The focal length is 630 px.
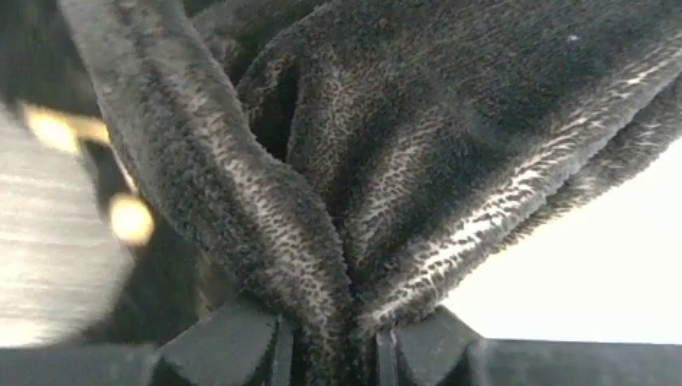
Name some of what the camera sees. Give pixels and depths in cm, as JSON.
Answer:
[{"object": "black flowered pillowcase", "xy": [455, 94], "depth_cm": 14.4}]

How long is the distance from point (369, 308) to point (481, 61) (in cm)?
8.0

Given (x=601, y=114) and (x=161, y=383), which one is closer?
(x=161, y=383)

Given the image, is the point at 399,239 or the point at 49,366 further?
the point at 399,239

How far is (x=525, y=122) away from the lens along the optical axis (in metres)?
0.135

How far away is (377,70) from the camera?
0.153 metres

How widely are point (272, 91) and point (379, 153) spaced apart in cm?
3.8

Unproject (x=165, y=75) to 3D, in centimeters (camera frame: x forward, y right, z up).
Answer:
(11.4, -3.2, 2.2)

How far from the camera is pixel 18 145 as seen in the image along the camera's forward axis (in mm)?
319

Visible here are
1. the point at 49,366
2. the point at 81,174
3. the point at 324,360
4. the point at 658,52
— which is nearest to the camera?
the point at 49,366

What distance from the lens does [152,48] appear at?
4.57 inches

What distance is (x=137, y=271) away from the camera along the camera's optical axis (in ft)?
1.148

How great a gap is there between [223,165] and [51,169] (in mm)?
256

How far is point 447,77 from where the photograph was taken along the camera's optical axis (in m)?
0.149

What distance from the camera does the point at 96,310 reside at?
34.4 centimetres

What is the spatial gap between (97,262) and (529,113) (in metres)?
0.273

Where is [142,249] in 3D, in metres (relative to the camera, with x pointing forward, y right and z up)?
(0.348, -0.110, -0.031)

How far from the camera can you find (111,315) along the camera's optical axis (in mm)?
347
